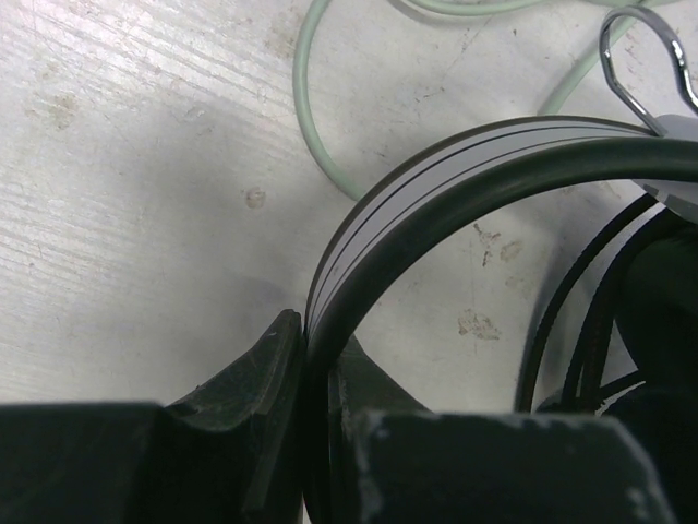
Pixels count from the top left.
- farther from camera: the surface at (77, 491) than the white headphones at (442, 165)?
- no
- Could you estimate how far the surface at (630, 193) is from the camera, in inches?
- approximately 7.7 in
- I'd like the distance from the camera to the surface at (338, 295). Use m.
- approximately 0.096 m
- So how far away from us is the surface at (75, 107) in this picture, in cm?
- approximately 12.8 cm
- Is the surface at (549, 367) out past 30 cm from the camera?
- no
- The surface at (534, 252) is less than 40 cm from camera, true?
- yes
